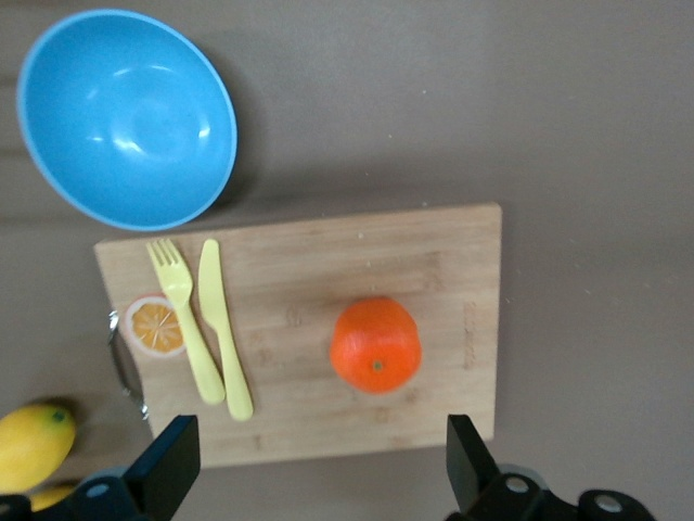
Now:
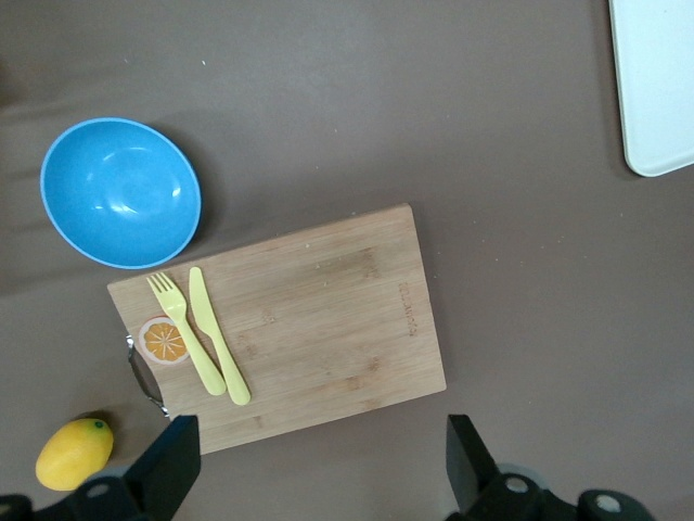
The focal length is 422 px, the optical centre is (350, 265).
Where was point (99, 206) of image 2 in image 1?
[98, 138]
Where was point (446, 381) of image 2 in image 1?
[494, 429]
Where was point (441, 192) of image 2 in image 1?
[541, 196]
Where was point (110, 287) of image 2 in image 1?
[98, 247]
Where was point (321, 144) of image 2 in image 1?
[402, 107]
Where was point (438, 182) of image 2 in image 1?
[539, 182]
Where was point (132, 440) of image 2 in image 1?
[99, 439]
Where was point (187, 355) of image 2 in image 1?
[182, 349]
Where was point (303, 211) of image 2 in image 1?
[361, 190]
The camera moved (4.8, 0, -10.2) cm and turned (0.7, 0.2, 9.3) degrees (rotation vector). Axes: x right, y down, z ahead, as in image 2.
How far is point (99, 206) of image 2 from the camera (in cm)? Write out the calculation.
In image 1: (98, 138)
Lens distortion: small
Without the rotation = (98, 138) rotated by (-0.7, -0.2, -9.3) degrees = (80, 186)
Shift in y = 186 − 206 = -20 px
Pixels from centre = 186 − 265 = -79 px
Depth = (focal length × move down − pixels from centre × move ahead) / shift = (422 × 0 − (-79) × (-10.2)) / (-20) = (0 − 805.8) / (-20) = -805.8 / (-20) = 40.3 cm
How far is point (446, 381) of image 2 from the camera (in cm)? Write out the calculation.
In image 1: (494, 429)
Lens distortion: small
Without the rotation = (494, 429) rotated by (-0.7, -0.2, -9.3) degrees = (518, 409)
Shift in x = 518 − 446 = 72 px
Pixels from centre = 518 − 350 = 168 px
Depth = (focal length × move right − pixels from centre × move ahead) / shift = (422 × 4.8 − 168 × (-10.2)) / 72 = (2025.6 − (-1713.6)) / 72 = 3739.2 / 72 = 51.9 cm
